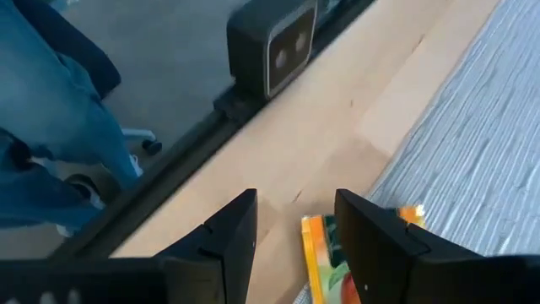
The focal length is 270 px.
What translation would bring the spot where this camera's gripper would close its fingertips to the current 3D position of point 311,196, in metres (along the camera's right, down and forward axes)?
(0.009, 0.005, 0.040)

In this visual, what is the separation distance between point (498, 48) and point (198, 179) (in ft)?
0.812

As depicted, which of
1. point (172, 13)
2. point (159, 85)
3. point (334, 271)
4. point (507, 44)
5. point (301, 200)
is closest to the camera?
point (334, 271)

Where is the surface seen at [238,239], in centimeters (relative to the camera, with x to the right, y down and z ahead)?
(-1.0, 2.2, 7.1)

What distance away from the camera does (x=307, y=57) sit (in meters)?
0.170

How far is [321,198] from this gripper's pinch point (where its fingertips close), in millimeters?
43

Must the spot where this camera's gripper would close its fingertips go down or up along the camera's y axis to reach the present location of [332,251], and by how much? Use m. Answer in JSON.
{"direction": "down", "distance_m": 0.029}

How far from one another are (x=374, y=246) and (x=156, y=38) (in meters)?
1.379

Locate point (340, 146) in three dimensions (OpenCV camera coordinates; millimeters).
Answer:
(38, -4, 165)

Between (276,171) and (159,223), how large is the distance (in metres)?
0.067

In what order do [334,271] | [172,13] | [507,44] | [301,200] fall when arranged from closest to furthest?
[334,271] → [301,200] → [507,44] → [172,13]

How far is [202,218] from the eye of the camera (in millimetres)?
140

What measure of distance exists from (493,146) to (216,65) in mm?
1140

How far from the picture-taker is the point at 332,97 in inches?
7.13

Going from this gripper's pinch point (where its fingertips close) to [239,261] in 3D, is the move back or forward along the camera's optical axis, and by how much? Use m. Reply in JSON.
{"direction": "back", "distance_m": 0.036}

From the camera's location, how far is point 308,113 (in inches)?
6.84

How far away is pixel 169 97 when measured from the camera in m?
1.073

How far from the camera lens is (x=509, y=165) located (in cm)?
16.7

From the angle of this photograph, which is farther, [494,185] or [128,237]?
[494,185]

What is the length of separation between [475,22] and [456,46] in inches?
1.56

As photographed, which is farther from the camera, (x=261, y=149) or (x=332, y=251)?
(x=261, y=149)

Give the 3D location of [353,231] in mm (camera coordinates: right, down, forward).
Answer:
(24, 25, 86)

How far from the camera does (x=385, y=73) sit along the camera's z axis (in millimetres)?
194

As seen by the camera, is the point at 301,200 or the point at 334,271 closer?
the point at 334,271

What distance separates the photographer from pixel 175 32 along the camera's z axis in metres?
1.241

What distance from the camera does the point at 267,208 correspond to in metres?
0.145

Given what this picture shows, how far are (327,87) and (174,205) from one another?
0.121 meters
